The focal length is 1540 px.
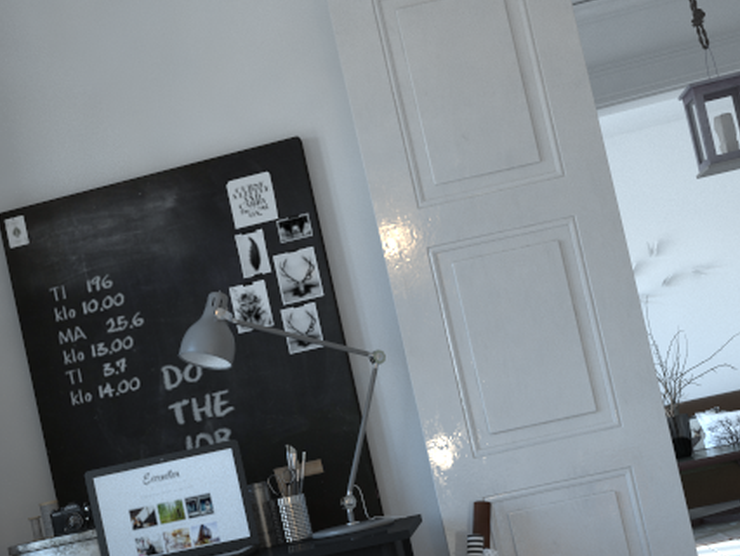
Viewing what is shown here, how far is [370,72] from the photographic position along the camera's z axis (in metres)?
4.47

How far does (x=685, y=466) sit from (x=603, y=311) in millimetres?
5283

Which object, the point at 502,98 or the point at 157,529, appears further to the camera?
the point at 502,98

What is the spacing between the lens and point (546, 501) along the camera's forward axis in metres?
4.37

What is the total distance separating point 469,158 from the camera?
4463 mm

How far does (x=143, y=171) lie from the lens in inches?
184

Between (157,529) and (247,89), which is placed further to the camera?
(247,89)

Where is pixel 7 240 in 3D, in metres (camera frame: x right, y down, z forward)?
(-1.10, -0.12, 4.63)

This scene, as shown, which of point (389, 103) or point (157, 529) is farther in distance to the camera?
point (389, 103)

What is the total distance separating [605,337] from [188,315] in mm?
1196

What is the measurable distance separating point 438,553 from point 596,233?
1012mm

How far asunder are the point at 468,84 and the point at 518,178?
0.30m

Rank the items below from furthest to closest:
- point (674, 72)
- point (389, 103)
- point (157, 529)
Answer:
point (674, 72), point (389, 103), point (157, 529)

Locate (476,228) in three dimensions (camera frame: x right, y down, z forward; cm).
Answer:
(29, -14, 444)

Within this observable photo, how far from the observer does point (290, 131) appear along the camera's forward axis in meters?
4.65

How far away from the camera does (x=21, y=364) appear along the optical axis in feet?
15.2

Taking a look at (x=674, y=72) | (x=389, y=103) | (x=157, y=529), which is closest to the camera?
(x=157, y=529)

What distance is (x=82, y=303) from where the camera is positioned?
4.59m

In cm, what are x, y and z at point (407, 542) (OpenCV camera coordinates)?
(11, 74, 429)

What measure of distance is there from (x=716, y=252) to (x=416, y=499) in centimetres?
738

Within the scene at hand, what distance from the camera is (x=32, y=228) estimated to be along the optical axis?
4.62m

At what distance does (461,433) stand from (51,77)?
1658 mm

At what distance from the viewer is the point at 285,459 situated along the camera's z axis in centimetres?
450
